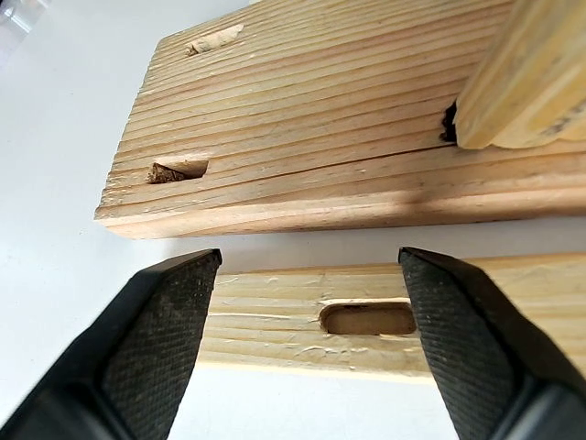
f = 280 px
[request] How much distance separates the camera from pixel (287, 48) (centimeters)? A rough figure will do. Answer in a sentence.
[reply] Pixel (287, 48) is at a depth of 16 centimeters.
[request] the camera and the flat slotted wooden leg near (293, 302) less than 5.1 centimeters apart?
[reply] Nope.
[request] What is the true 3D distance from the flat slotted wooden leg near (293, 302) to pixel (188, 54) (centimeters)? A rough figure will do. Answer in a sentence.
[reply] The 3D distance between the flat slotted wooden leg near (293, 302) and pixel (188, 54) comes to 19 centimeters.
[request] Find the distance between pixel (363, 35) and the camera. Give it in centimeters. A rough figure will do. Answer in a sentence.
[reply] Relative to the camera, pixel (363, 35) sits at a depth of 14 centimeters.
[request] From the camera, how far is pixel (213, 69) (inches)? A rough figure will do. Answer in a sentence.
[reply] The depth of pixel (213, 69) is 7 inches.
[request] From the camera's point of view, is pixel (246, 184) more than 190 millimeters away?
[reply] Nope.
